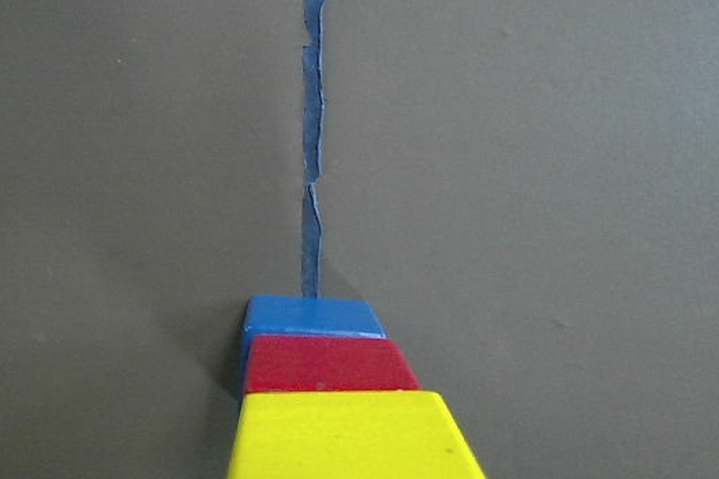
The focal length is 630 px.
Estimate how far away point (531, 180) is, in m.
0.271
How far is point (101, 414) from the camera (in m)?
0.270
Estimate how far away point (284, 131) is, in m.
0.266
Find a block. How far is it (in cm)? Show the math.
Position in the image: (285, 444)
Edges: (233, 451), (471, 451)
Span in the image = 471 − 233 = 238 px
Real span ≈ 5.3 cm
Distance from the camera = focal length × real span ÷ span in the image = 630 × 5.3 ÷ 238 = 14.0 cm
